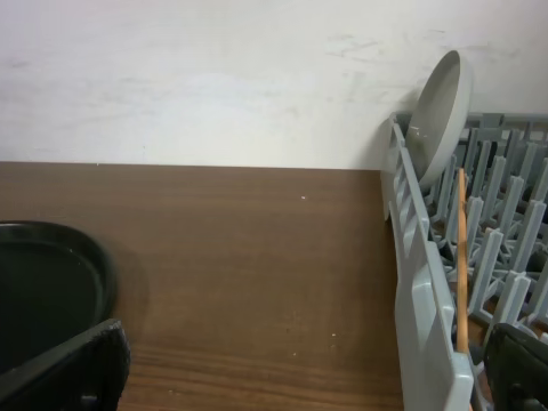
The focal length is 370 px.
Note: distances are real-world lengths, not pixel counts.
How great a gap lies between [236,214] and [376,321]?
250 millimetres

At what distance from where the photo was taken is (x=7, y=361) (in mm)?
316

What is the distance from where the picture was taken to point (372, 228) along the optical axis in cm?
46.2

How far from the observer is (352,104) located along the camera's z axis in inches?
21.85

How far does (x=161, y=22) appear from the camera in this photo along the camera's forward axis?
55.0 centimetres

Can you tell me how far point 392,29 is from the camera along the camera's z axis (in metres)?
0.496

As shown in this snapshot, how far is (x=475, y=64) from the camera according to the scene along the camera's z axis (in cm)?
49.5

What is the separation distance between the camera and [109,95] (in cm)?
62.1

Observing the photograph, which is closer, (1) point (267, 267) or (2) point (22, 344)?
(2) point (22, 344)

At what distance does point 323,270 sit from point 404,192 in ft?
0.392

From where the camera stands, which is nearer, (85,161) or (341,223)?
(341,223)

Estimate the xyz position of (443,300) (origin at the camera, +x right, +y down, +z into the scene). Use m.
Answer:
(0.095, 0.053, 0.200)

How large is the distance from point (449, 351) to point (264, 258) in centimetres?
26.5

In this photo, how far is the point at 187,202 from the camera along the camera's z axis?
549 mm

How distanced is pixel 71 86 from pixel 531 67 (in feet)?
2.299

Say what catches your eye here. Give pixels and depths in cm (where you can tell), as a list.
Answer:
- plate (440, 109)
- rack wall (419, 298): 23.9 cm

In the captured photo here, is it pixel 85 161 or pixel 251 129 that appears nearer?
pixel 251 129

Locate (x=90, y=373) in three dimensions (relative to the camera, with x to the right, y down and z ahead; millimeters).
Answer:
(-39, 36, 83)
